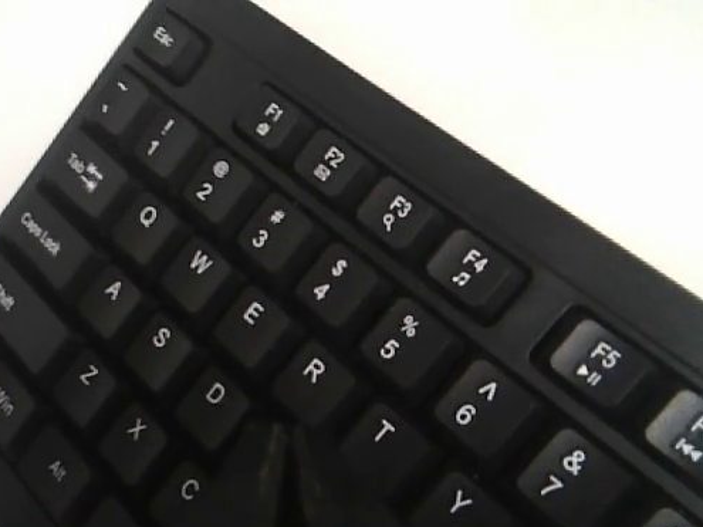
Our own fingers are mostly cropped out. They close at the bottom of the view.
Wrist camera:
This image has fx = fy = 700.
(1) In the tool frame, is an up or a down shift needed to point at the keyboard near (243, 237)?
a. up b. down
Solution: a. up
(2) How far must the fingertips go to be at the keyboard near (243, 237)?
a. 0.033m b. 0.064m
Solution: b. 0.064m
